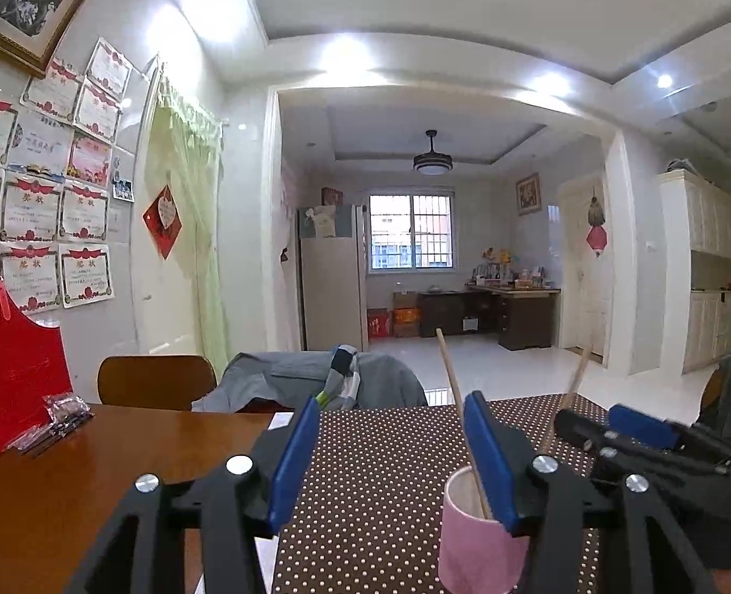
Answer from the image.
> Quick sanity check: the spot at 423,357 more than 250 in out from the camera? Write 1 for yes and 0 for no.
0
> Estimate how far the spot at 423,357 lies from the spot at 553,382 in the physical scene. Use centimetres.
145 cm
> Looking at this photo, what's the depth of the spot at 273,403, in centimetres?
67 cm
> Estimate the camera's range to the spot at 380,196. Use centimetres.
462 cm
